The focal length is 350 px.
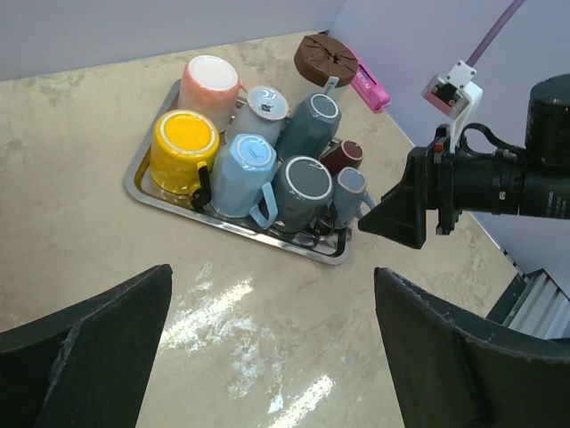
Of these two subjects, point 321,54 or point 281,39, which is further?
point 281,39

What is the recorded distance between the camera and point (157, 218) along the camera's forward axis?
0.468 metres

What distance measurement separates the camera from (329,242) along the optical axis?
555mm

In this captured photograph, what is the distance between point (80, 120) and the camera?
49.0 centimetres

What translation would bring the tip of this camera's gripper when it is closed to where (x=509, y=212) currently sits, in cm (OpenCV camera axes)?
(21.2, -2.8, 17.2)

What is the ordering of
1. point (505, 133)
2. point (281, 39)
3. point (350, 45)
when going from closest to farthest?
1. point (505, 133)
2. point (281, 39)
3. point (350, 45)

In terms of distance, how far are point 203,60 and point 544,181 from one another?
0.452 metres

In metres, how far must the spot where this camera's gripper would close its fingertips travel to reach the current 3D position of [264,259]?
0.356

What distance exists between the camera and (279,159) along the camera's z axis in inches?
23.50

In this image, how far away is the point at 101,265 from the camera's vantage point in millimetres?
416

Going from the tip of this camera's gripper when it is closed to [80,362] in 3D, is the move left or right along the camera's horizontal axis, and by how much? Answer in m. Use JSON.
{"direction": "left", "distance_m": 0.043}

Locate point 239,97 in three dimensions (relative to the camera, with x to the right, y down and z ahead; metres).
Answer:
(-0.091, -0.211, 0.614)

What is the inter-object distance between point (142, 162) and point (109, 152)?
4.8 centimetres

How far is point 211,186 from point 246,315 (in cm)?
17.9

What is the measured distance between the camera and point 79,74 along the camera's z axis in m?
0.525

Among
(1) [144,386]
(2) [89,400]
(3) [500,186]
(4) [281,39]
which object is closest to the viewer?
(2) [89,400]

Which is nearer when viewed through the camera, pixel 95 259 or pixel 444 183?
pixel 444 183

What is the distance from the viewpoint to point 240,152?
16.91 inches

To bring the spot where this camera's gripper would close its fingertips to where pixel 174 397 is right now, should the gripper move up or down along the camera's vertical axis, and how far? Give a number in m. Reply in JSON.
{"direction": "down", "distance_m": 0.176}

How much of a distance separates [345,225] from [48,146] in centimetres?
43.2

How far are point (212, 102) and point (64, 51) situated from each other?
0.226m

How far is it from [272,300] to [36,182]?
1.105ft

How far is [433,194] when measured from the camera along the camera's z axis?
1.094 ft

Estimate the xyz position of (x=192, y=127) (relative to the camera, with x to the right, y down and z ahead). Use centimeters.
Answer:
(-12.7, -11.6, 45.1)

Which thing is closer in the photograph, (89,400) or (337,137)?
(89,400)

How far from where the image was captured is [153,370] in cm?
38.7

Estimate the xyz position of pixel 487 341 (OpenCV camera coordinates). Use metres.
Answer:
(0.041, 0.026, 0.071)
